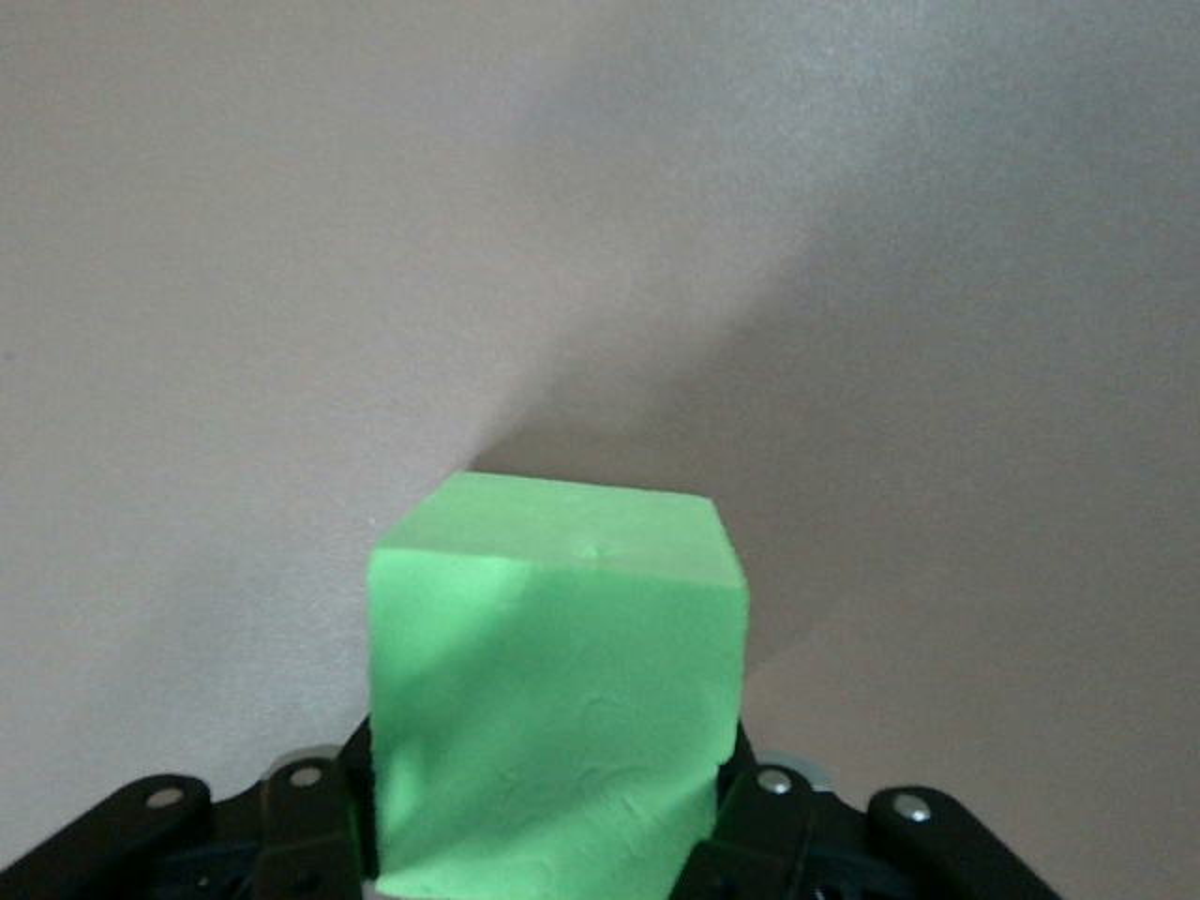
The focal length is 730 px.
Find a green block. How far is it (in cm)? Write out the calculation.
Position in the image: (559, 623)
Edges: (372, 686), (739, 686)
Size in pixels = 739 - 372 = 367 px
Real size ~ 5.9 cm
Depth = focal length * real size / size in pixels = 730 * 5.9 / 367 = 11.7 cm
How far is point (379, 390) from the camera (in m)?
0.173
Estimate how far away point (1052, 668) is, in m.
0.174
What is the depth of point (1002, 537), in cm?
17.0
